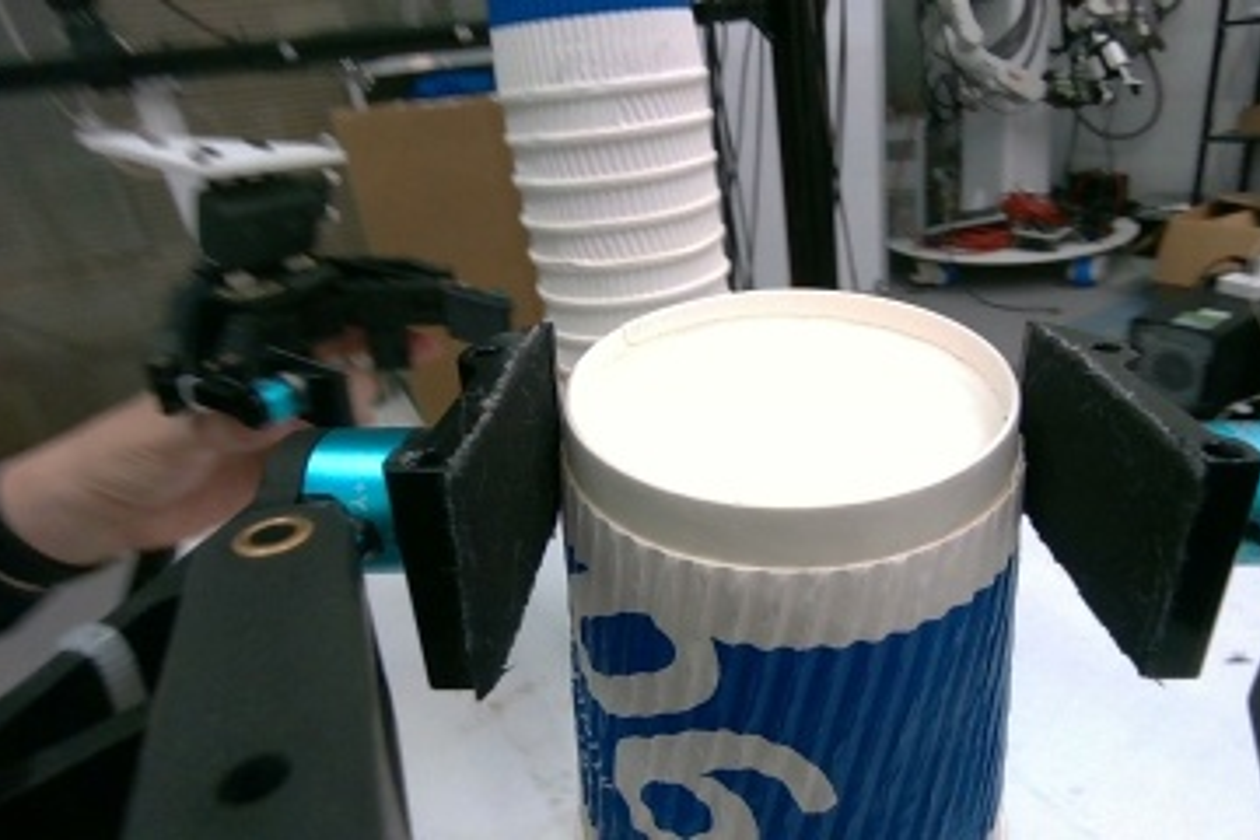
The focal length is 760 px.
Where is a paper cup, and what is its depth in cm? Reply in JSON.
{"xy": [792, 453], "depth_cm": 8.5}
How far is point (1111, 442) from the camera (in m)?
0.08
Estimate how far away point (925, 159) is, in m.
3.17
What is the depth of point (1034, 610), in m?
0.40
